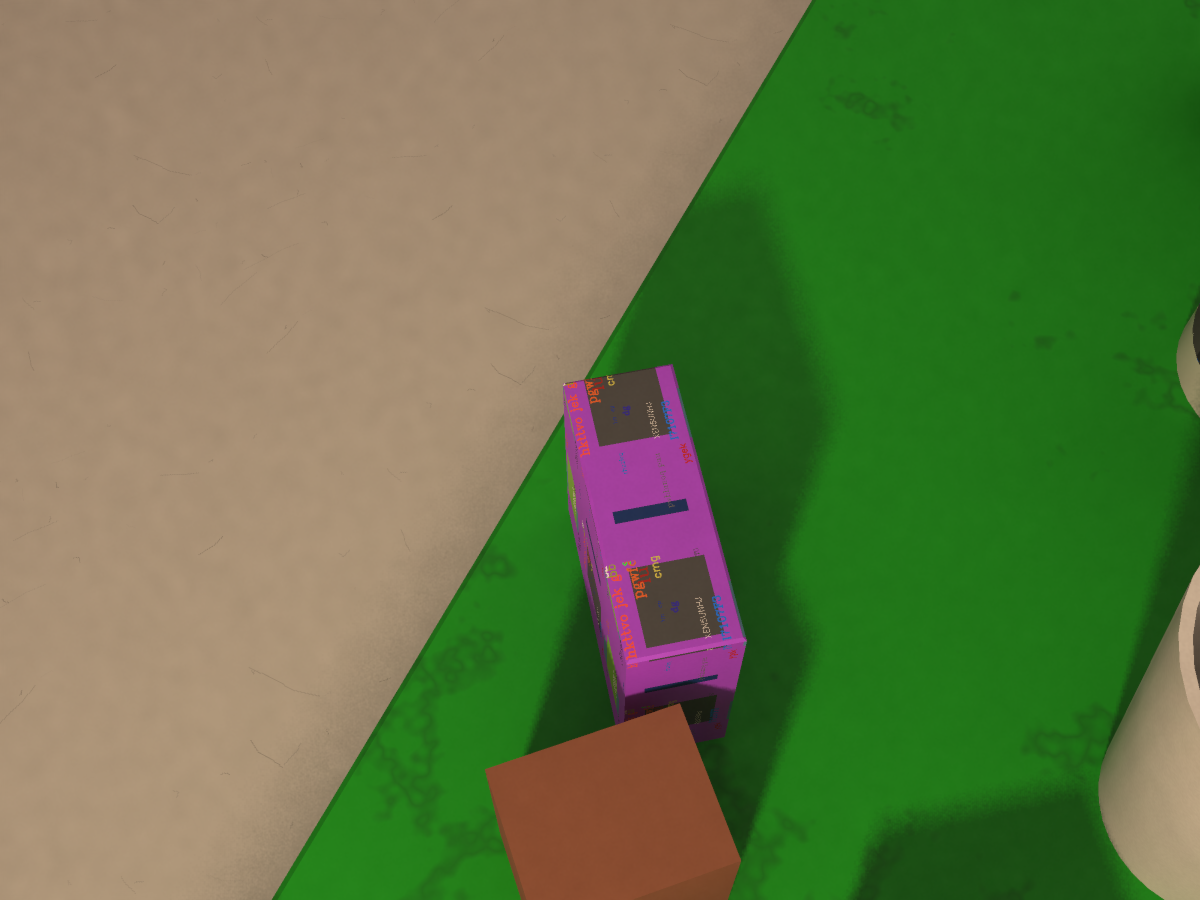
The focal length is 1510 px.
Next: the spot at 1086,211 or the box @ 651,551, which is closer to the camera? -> The box @ 651,551.
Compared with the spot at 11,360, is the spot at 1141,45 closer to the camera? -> Yes.
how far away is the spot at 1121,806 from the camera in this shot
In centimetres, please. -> 38.2 centimeters.
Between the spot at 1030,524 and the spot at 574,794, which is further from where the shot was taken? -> The spot at 1030,524.
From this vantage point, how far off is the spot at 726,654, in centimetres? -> 35.5 centimeters.
